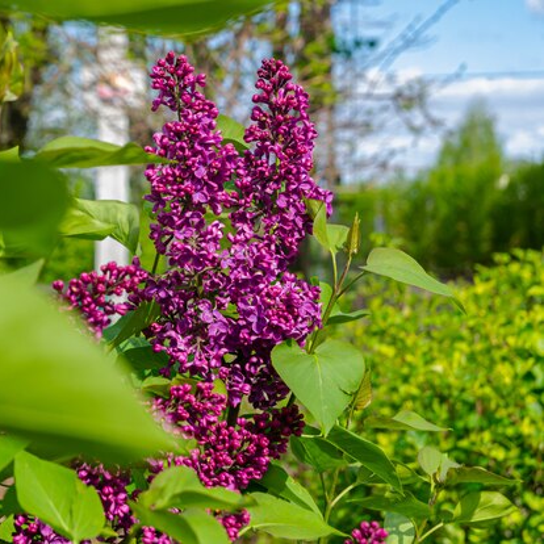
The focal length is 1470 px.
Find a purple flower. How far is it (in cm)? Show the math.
Pixel: (231, 233)
Endpoints: (234, 404), (263, 65)
Apparent size = √((263 - 234)² + (404 - 65)²) = 340 px
Real size ≈ 18.1 cm
Distance = focal length · real size / apparent size = 1470 · 18.1 / 340 = 78.3 cm
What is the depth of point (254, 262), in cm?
77.7
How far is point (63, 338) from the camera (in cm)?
44.3
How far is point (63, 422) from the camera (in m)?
0.440
